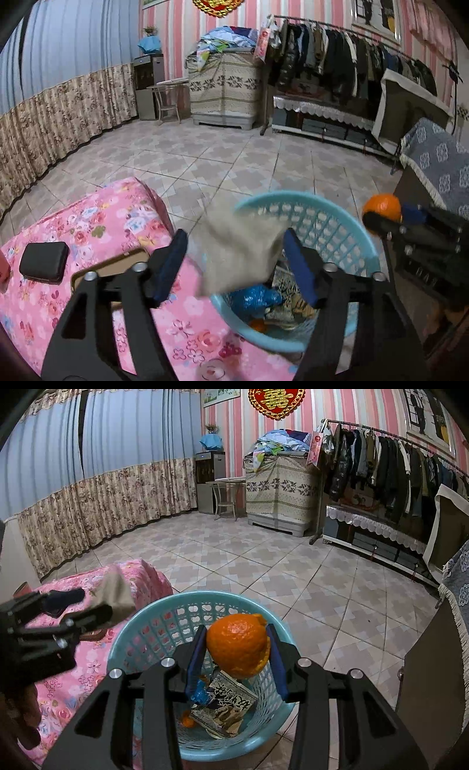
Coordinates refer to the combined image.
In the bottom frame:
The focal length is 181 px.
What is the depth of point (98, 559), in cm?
157.7
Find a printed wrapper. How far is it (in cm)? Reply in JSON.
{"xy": [225, 708], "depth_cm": 26.8}
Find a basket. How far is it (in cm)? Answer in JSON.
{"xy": [140, 623], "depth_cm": 24.7}
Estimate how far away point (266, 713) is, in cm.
20.4
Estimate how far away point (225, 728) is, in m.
0.249
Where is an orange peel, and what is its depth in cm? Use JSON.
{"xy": [239, 647], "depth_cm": 9.4}
